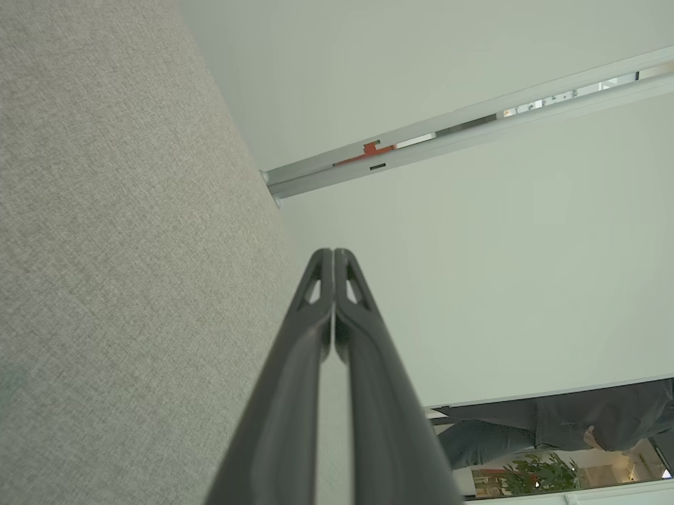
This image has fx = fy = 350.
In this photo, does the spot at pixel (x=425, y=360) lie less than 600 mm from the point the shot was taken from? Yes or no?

no

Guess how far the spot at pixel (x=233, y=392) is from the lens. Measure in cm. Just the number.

25.5

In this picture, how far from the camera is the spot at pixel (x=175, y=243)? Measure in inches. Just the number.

9.0

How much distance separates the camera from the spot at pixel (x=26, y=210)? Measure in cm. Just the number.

14.1

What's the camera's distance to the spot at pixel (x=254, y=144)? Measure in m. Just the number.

0.723

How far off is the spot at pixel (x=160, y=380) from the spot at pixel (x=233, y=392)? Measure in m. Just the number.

0.072

